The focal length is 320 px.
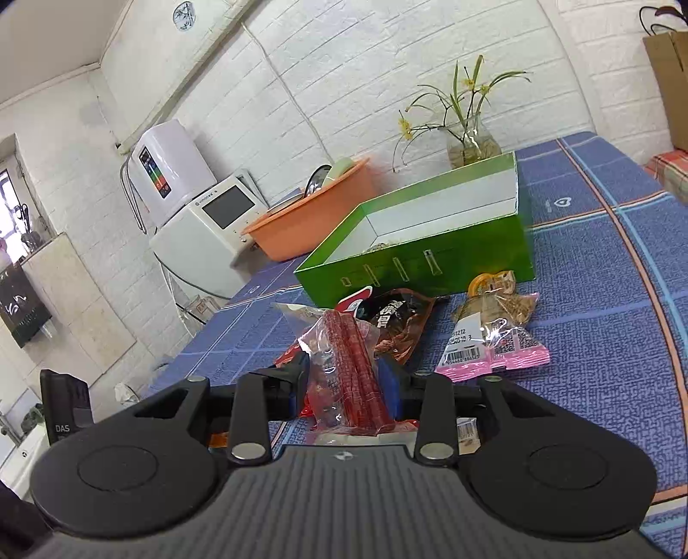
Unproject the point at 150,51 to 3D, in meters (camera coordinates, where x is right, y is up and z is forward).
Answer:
(-0.728, 0.851, 0.793)

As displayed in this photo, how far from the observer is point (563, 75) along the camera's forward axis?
45.1cm

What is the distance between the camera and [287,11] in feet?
1.952

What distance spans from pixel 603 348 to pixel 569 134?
0.599 m

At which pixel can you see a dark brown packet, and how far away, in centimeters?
[399, 323], 28.8 centimeters

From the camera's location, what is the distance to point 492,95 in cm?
55.6

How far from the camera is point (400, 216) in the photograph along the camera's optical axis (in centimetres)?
51.7

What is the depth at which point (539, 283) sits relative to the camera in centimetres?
25.0

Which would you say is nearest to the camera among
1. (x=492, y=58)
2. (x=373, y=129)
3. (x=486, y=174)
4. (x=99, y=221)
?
(x=486, y=174)

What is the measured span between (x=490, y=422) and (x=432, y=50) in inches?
28.94

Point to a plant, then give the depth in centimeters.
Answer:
(466,138), 54.2 centimeters

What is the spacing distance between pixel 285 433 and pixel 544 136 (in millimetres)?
726

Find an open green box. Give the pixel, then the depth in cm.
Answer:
(430,257), 29.6 cm

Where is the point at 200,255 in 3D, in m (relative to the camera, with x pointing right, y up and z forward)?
(-0.461, 0.079, 0.938)

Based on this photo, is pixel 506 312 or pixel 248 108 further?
pixel 248 108

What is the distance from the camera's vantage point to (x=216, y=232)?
85.0 cm

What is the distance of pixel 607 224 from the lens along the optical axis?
9.75 inches

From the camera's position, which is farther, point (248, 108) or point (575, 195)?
point (248, 108)

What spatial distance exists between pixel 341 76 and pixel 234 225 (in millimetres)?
511

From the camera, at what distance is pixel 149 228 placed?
1092 millimetres
